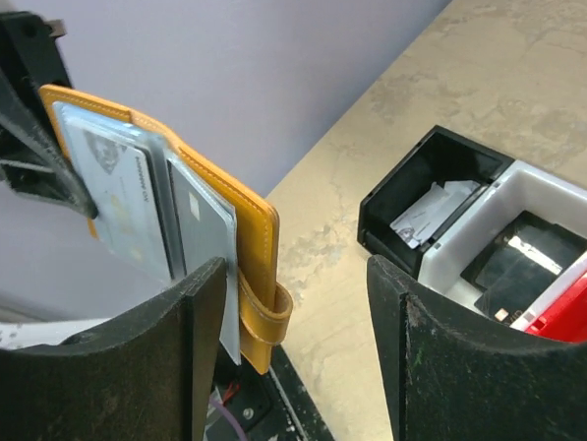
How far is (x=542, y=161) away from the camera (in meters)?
0.467

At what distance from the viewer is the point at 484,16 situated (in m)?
0.653

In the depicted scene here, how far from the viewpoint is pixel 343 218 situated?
618 millimetres

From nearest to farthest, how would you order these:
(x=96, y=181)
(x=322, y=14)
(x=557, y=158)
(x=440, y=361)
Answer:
(x=440, y=361), (x=96, y=181), (x=557, y=158), (x=322, y=14)

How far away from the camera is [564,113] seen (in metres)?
0.480

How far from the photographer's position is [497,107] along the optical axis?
54.6 centimetres

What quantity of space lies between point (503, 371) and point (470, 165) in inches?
19.16

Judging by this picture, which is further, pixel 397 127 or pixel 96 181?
pixel 397 127

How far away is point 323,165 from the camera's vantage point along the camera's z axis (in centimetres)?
71.1

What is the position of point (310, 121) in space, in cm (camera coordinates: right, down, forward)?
(3.3, -19.7, 77.1)

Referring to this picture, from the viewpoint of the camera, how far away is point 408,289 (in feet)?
0.340

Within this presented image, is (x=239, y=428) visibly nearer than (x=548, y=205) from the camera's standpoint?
No

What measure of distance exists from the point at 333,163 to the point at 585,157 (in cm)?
37.2

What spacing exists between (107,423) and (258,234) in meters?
0.087

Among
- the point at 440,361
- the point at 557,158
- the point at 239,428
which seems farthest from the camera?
the point at 239,428

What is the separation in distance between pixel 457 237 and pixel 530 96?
266mm

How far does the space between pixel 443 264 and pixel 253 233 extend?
1.091ft

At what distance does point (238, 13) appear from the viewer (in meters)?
0.615

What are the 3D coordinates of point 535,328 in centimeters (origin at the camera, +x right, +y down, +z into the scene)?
(20.4, 9.1, 31.9)

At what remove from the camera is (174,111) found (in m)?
0.648

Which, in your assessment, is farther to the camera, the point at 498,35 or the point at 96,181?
the point at 498,35

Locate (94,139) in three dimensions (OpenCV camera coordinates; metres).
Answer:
(-0.095, -0.039, 0.185)

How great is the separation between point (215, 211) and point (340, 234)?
0.467 m
